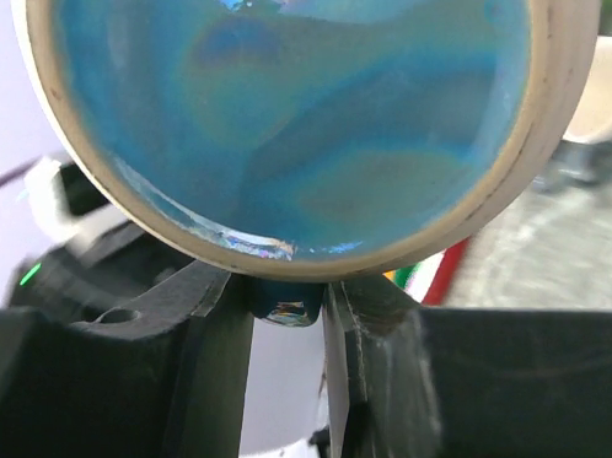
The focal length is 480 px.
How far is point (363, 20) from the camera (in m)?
0.078
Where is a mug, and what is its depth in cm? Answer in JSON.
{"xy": [310, 74], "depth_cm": 8.2}
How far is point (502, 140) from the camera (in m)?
0.081
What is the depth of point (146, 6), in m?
0.079
